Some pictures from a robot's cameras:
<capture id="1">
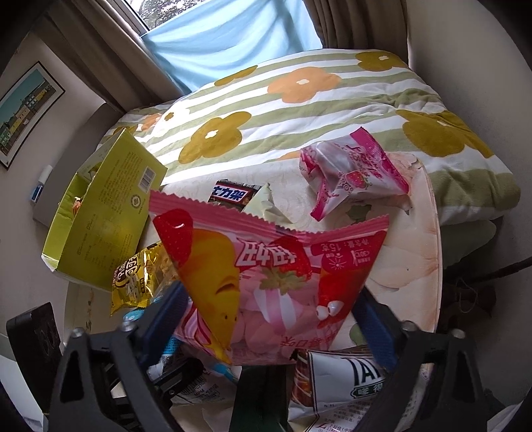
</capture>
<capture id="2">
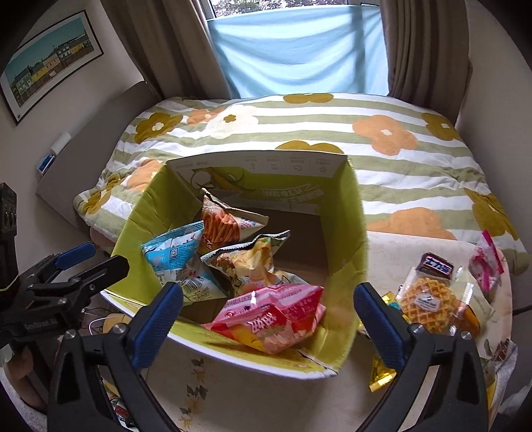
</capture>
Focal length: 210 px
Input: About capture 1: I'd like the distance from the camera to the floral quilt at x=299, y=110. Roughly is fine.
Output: 57 cm
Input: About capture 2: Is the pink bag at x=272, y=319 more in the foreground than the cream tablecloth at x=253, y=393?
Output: yes
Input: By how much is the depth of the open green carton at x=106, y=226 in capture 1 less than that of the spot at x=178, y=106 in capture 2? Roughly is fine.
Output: 85 cm
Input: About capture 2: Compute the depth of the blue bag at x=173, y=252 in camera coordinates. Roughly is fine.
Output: 25 cm
